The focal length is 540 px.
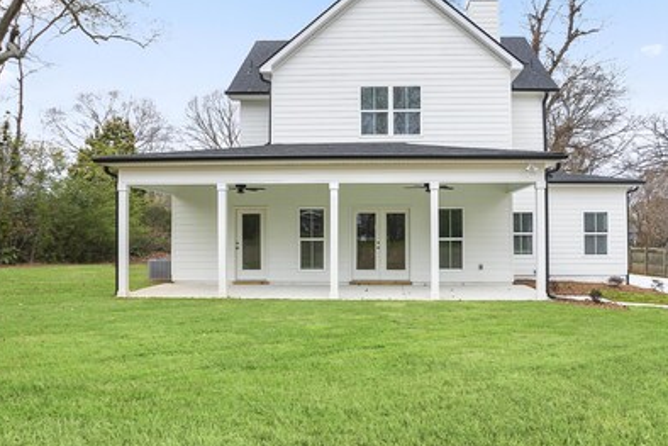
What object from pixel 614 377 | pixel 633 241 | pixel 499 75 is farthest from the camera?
pixel 633 241

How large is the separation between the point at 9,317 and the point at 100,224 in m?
16.0

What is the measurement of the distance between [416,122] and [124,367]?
36.0ft

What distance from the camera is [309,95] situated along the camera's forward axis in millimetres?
15034

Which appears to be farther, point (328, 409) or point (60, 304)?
point (60, 304)

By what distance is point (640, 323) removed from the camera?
8.72 metres

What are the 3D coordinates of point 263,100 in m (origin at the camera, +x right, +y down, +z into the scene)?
(-2.13, -3.76, 16.67)

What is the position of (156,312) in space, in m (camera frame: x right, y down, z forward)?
(-3.11, 1.58, 9.72)

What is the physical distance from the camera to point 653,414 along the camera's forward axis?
4.19 meters

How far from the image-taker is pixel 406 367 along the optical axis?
5.72 metres

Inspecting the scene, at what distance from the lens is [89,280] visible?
52.0ft

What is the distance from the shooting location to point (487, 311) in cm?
983

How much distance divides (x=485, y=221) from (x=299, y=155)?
236 inches

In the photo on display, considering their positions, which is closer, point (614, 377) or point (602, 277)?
point (614, 377)

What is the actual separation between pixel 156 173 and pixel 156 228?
55.4 feet

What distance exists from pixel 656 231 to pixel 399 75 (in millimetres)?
28139

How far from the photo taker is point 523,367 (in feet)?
18.7

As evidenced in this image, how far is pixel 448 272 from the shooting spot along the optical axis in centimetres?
1491

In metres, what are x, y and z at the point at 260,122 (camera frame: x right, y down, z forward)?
(-2.26, -3.11, 16.82)

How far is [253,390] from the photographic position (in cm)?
489

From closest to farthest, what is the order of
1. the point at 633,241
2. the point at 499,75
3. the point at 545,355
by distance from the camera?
1. the point at 545,355
2. the point at 499,75
3. the point at 633,241

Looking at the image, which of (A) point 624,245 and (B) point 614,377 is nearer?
(B) point 614,377

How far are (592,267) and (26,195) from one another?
22.3 metres
